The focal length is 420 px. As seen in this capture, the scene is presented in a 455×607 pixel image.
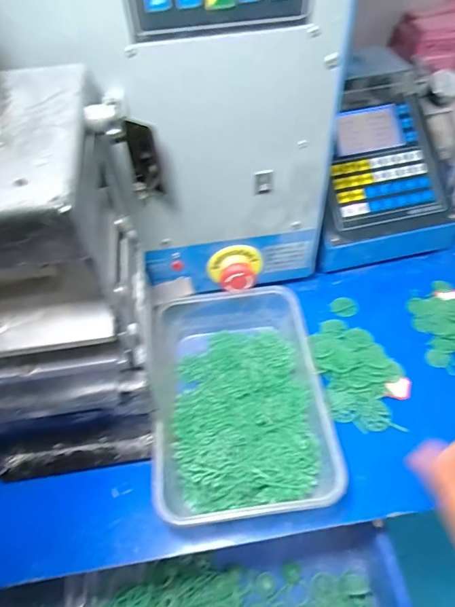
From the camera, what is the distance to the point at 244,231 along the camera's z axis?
16.67 inches

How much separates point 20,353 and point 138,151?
0.213 meters

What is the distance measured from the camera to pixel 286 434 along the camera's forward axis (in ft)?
1.191

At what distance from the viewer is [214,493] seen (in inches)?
13.53

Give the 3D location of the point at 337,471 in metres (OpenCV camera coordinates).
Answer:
(0.084, 0.128, 0.317)

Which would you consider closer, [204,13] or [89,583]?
[204,13]

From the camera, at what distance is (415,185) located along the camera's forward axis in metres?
0.482

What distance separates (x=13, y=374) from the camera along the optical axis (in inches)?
10.26

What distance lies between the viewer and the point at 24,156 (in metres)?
0.197

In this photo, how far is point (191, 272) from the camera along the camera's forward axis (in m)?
0.448

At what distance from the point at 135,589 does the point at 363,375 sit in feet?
1.021

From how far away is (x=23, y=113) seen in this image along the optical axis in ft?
0.736

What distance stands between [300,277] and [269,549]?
0.299 meters

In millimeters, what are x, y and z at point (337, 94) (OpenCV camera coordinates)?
(84, -160, 320)

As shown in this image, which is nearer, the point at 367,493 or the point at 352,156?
the point at 367,493

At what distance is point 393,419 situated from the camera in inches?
15.08

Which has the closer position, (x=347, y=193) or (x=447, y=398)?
(x=447, y=398)

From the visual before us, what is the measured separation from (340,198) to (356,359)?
18.6 centimetres

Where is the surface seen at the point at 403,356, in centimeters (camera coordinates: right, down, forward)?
(17.9, 5.4, 42.5)

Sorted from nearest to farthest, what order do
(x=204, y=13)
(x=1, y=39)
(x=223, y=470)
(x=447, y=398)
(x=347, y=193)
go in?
1. (x=1, y=39)
2. (x=204, y=13)
3. (x=223, y=470)
4. (x=447, y=398)
5. (x=347, y=193)

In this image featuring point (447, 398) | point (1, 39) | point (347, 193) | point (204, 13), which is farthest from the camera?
point (347, 193)

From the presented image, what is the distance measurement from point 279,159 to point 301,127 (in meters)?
0.031

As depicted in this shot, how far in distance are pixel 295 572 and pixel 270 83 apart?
46.6 cm
